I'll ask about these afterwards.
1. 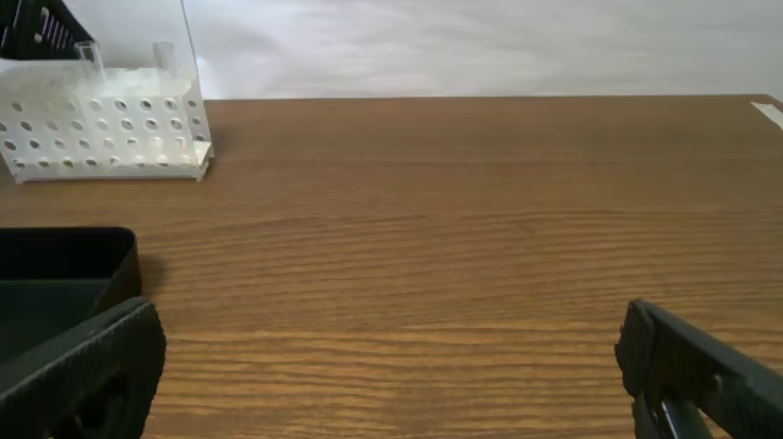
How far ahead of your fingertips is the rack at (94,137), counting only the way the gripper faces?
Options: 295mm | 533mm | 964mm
295mm

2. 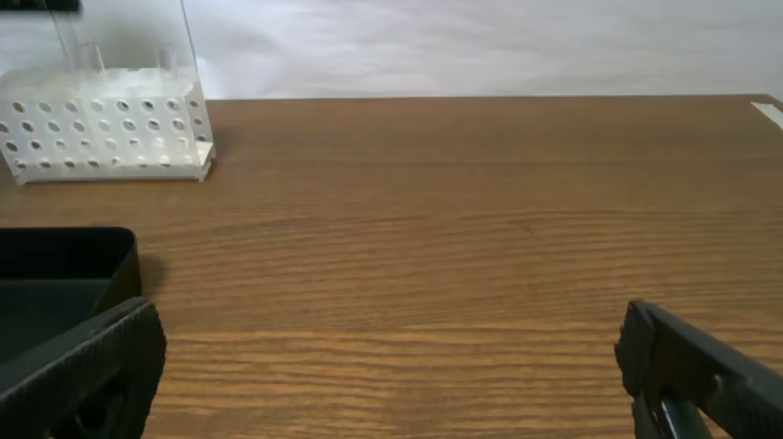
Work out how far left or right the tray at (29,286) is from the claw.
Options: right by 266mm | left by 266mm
left by 266mm

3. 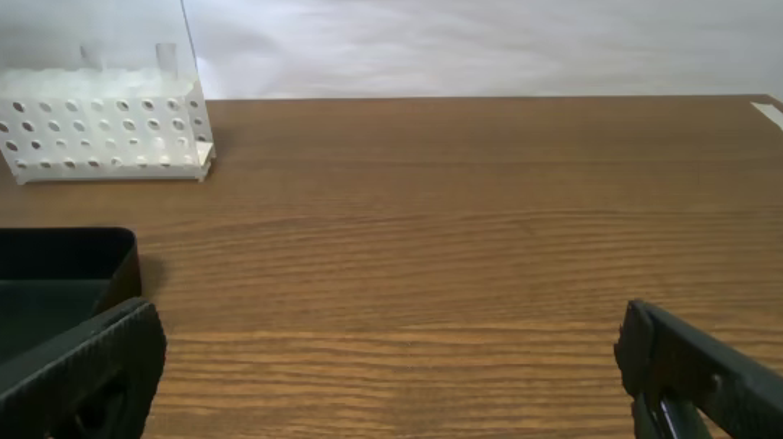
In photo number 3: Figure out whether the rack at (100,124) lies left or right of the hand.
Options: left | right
left

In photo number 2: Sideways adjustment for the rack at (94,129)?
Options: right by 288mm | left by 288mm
left by 288mm

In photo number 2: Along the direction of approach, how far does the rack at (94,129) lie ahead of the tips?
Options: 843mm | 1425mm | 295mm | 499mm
295mm

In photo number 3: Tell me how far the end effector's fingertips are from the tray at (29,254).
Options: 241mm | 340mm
340mm

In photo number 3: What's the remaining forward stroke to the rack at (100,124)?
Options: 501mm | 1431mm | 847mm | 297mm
297mm

